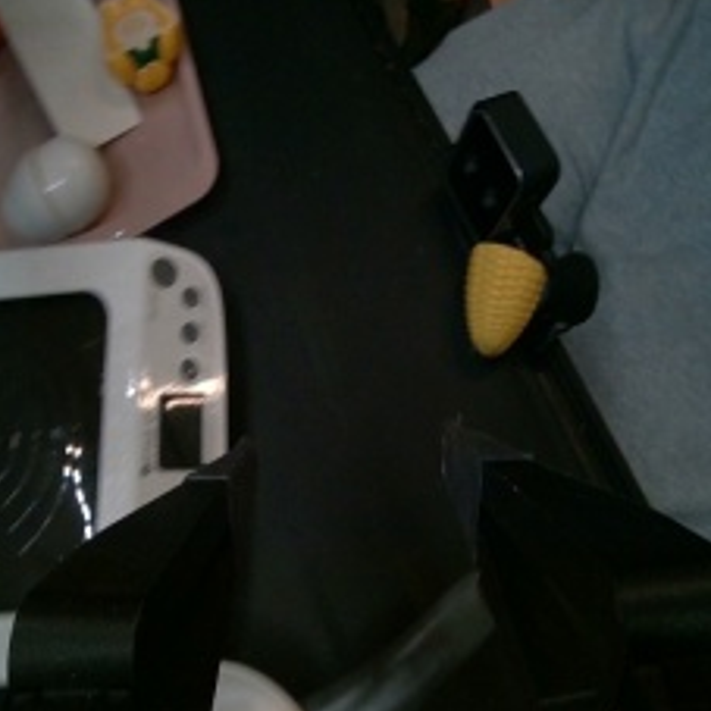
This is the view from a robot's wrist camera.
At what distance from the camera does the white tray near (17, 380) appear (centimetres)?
23.8 centimetres.
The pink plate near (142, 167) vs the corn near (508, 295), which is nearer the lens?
The corn.
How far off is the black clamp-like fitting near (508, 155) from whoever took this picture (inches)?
9.5 inches.
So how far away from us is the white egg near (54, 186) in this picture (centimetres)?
26.6 centimetres.
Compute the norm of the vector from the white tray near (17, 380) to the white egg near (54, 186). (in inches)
3.3 inches.
